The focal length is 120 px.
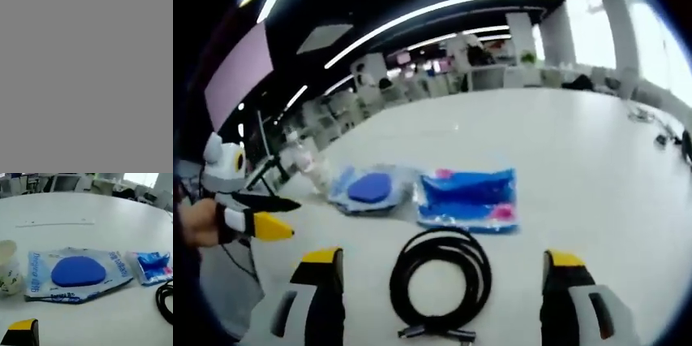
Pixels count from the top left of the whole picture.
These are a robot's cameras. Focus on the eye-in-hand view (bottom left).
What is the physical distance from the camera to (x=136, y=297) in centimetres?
22.5

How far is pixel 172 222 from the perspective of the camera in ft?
2.474

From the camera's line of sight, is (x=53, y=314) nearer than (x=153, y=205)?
Yes

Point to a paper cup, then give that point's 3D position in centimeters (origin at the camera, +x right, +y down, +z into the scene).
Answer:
(2, 264), at (-12.3, 0.5, 14.8)

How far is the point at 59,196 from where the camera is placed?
745 millimetres

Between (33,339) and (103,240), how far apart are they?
1.087 ft

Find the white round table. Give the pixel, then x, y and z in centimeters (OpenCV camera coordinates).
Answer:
(81, 213), at (-2.7, -20.6, 52.1)

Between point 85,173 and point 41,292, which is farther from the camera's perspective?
point 85,173

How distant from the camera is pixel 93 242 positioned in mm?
351

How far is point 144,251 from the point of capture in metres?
0.354

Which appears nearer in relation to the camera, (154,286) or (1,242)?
(1,242)

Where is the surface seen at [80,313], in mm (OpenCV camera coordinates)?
(-12, 88, 190)

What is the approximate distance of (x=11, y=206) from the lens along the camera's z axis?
56.7cm

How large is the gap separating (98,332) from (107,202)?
30.08 inches

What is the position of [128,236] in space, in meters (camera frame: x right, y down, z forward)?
(0.149, -0.085, 0.416)

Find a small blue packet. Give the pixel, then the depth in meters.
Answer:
[153, 266], 0.279 meters

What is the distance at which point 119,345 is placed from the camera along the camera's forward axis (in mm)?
150

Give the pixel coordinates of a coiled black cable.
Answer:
[172,299]

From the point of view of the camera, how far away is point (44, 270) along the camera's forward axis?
236 mm

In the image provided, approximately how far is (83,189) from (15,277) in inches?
127.48

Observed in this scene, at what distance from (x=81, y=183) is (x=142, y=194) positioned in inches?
60.98
